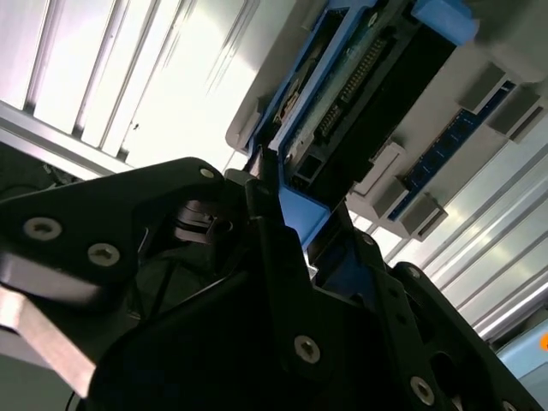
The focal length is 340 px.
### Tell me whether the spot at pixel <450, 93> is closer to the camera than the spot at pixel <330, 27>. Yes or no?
No.

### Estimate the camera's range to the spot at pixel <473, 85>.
263 millimetres.

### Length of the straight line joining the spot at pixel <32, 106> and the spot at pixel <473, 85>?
354 millimetres.

